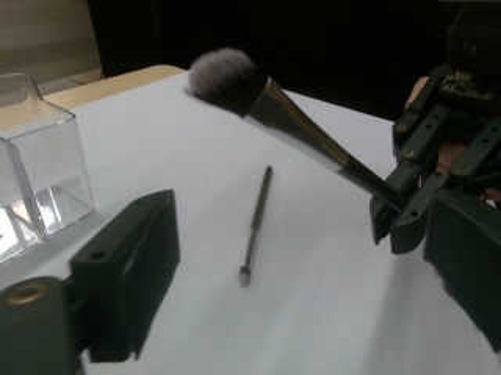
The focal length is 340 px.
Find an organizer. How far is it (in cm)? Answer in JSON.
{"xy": [14, 192], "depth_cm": 21.4}
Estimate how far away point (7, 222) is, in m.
0.218
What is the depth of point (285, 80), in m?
1.129
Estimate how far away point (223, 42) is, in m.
1.207
